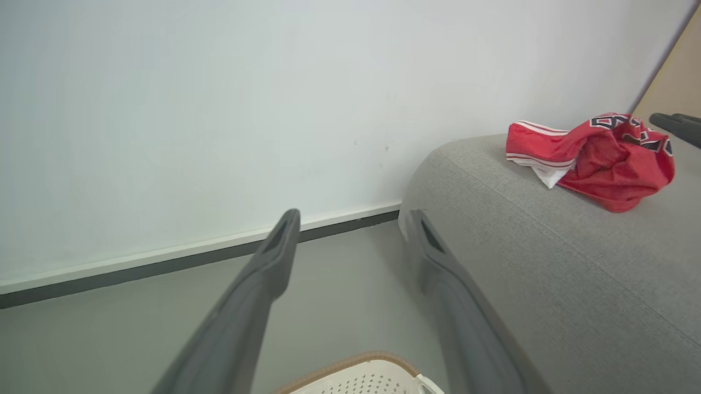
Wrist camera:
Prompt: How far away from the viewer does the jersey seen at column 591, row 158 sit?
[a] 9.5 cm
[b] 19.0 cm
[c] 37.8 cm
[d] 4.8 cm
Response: c

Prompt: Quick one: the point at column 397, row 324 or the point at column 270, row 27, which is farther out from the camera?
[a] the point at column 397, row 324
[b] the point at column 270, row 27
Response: a

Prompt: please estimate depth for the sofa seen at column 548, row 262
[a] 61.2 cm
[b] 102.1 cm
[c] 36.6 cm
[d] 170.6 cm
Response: c

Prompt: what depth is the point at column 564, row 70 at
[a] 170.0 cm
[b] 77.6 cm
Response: b

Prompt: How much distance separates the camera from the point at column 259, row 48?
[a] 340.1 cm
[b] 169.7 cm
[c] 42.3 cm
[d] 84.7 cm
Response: c

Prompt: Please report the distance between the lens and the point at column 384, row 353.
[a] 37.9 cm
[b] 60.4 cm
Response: a

